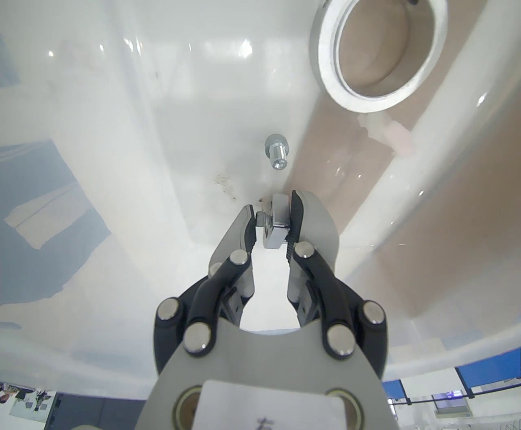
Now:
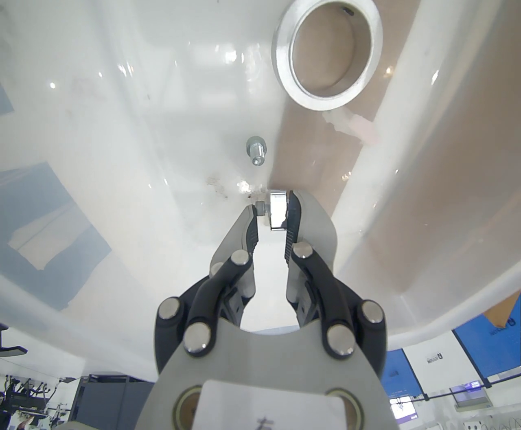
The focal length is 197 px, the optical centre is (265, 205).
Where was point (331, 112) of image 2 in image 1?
[368, 116]
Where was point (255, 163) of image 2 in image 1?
[275, 166]
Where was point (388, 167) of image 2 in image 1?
[417, 182]
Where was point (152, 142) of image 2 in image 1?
[156, 132]
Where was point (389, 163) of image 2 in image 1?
[419, 177]
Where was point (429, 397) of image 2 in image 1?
[411, 402]
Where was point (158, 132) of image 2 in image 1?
[164, 120]
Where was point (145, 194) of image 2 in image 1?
[145, 188]
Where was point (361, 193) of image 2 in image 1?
[382, 206]
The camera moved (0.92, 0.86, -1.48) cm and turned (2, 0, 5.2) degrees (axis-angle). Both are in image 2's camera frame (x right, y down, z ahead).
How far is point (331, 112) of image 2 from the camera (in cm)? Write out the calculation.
In image 1: (368, 116)
Lens distortion: small
Corrected for the turn = (368, 116) rotated by (-2, 0, -5.2) degrees = (358, 115)
Shift in x = 358 - 331 = 27 px
Pixels from centre = 358 - 265 = 93 px
Depth = (focal length × move right - pixels from centre × move ahead) / shift = (197 × 0.92 - 93 × (-1.48)) / 27 = (181.24 - (-137.64)) / 27 = 318.88 / 27 = 11.8 cm
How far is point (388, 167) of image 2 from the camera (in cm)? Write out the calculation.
In image 1: (417, 182)
Lens distortion: small
Corrected for the turn = (417, 182) rotated by (-2, 0, -5.2) degrees = (414, 175)
Shift in x = 414 - 388 = 26 px
Pixels from centre = 414 - 265 = 149 px
Depth = (focal length × move right - pixels from centre × move ahead) / shift = (197 × 0.92 - 149 × (-1.48)) / 26 = (181.24 - (-220.52)) / 26 = 401.76 / 26 = 15.5 cm
